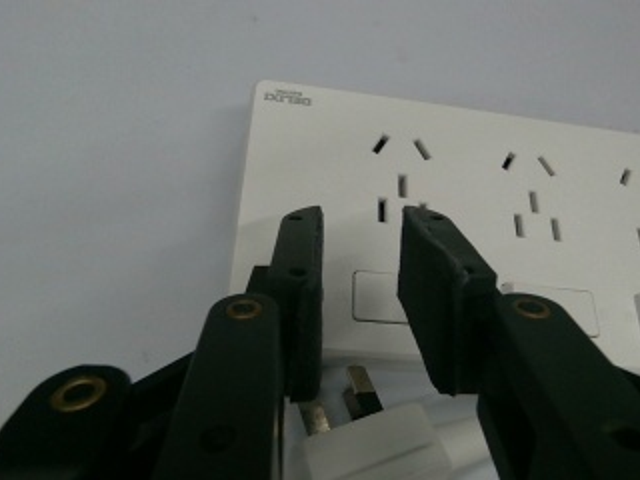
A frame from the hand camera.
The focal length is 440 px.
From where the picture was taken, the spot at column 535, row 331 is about 0.066m away.
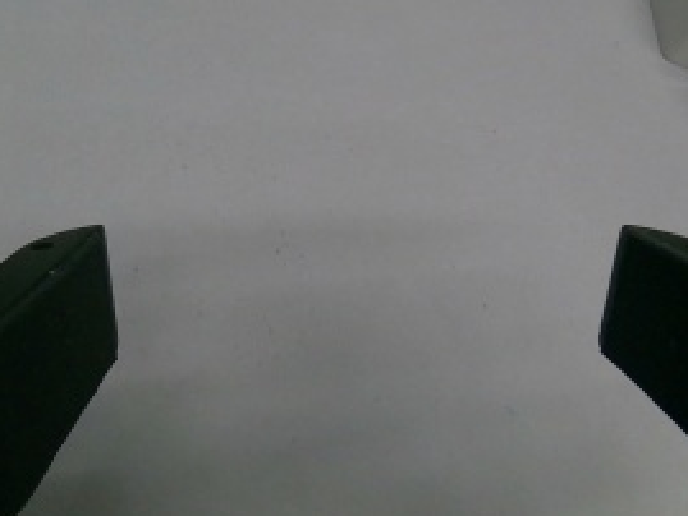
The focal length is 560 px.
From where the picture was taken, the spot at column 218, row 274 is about 0.131m away.
